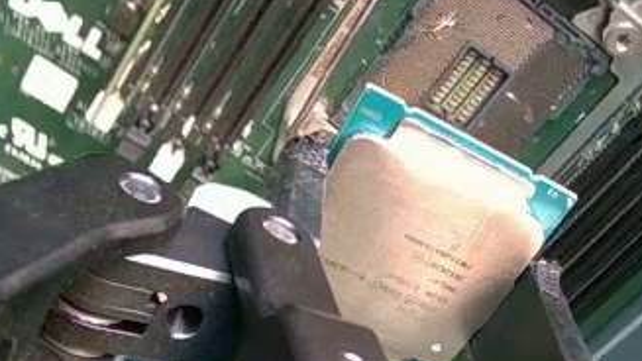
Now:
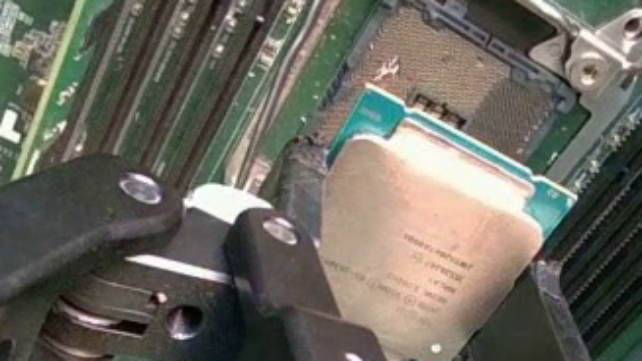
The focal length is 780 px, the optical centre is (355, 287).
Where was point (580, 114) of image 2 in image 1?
[609, 79]
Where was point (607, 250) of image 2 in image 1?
[619, 206]
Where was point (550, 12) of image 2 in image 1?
out of view
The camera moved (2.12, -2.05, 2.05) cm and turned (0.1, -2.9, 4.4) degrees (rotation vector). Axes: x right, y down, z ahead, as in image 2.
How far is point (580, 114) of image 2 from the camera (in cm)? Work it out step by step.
In image 1: (609, 79)
Lens distortion: small
Corrected for the turn = (609, 79) rotated by (-0.1, 2.9, -4.4) degrees = (636, 56)
Shift in y = 56 - 114 = -58 px
Pixels from centre = 56 - 287 = -231 px
Depth = (focal length * move down - pixels from centre * move ahead) / shift = (780 * (-2.05) - (-231) * 2.05) / (-58) = (-1599 - (-473.55)) / (-58) = -1125.45 / (-58) = 19.4 cm
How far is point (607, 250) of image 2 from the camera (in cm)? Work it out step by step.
In image 1: (619, 206)
Lens distortion: small
Corrected for the turn = (619, 206) rotated by (-0.1, 2.9, -4.4) degrees = (657, 184)
Shift in y = 184 - 250 = -66 px
Pixels from centre = 184 - 287 = -103 px
Depth = (focal length * move down - pixels from centre * move ahead) / shift = (780 * (-2.05) - (-103) * 2.05) / (-66) = (-1599 - (-211.15)) / (-66) = -1387.85 / (-66) = 21.0 cm
